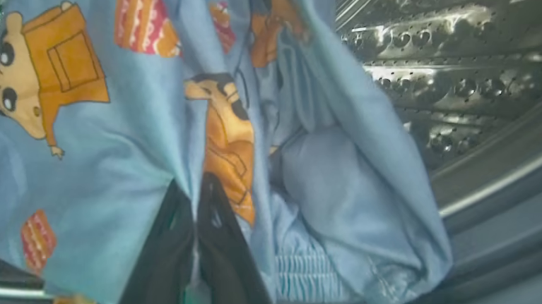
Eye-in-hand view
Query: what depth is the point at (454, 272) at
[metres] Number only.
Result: 0.145
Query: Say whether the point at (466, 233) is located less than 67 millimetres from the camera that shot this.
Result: no
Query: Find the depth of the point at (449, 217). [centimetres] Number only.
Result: 16.0
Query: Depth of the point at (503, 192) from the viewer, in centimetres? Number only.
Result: 15.4
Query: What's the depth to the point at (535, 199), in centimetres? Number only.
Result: 14.5
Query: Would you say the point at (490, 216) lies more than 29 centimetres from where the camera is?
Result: no
